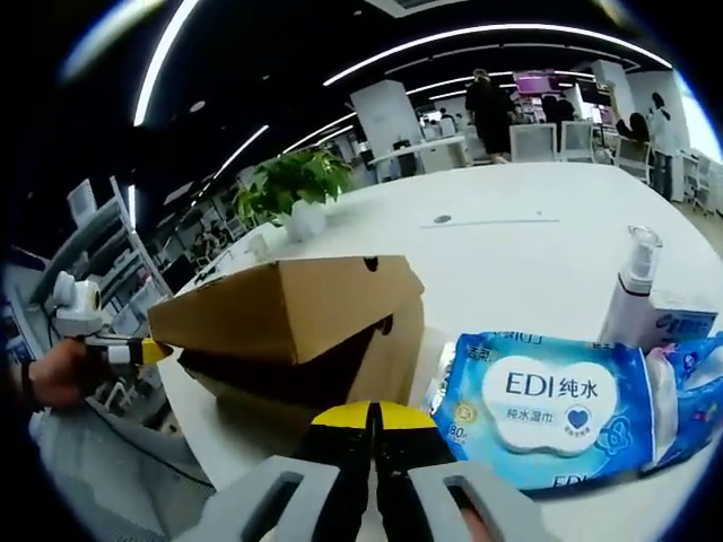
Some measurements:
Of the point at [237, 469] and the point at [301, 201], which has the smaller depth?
The point at [237, 469]
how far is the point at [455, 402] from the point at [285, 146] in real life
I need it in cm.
640.5 centimetres
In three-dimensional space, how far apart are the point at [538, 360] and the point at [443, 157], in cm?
313.6 centimetres
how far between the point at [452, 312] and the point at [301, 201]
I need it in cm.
58.8 centimetres
